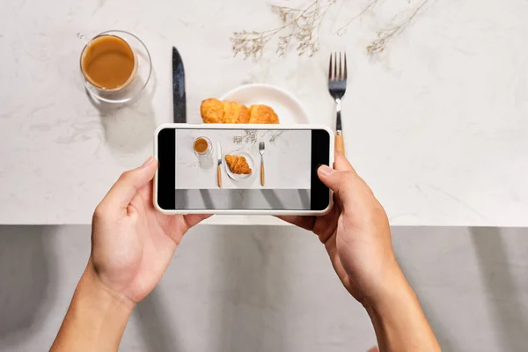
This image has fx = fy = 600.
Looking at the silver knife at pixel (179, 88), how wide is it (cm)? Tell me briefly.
1.7 cm wide.
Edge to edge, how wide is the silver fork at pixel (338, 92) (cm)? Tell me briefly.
Something like 2.3 cm.
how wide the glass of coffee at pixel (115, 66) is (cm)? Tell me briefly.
9.8 cm or so.
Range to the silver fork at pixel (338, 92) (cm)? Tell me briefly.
Somewhere near 86.2 cm.
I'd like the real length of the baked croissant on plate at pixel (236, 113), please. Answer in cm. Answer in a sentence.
I make the baked croissant on plate at pixel (236, 113) about 10.7 cm.
